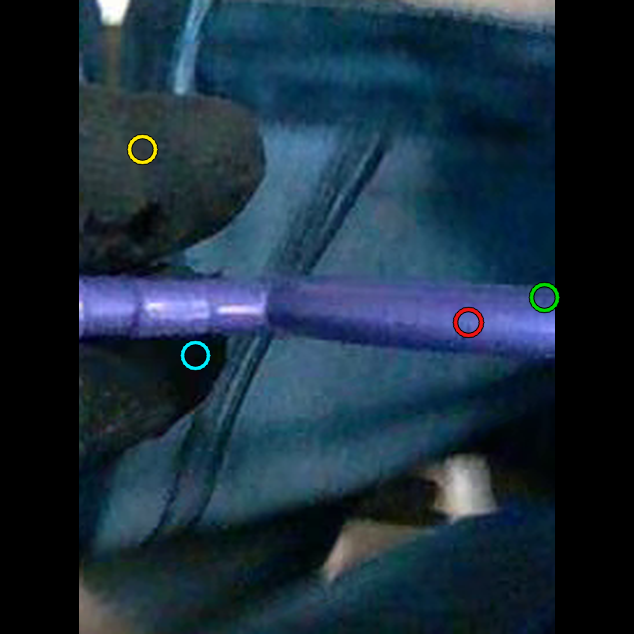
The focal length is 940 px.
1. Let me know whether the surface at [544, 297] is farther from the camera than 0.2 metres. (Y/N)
N
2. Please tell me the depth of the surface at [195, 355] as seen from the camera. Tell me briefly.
About 0.082 metres.
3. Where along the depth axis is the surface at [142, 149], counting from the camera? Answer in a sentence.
The camera is 0.070 metres from the surface at [142, 149].
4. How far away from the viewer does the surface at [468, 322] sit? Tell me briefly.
Close to 0.079 metres.
